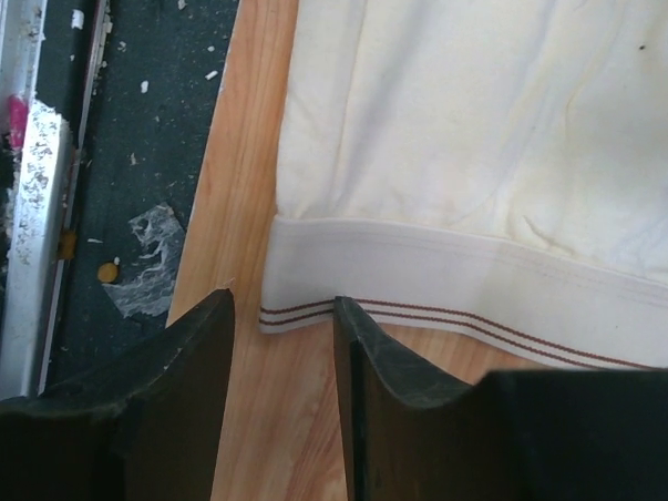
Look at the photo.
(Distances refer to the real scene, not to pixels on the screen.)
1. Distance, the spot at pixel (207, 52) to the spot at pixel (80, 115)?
4.4 centimeters
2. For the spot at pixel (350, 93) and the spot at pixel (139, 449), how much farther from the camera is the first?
7.4 centimeters
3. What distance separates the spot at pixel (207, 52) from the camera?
14.9 centimeters
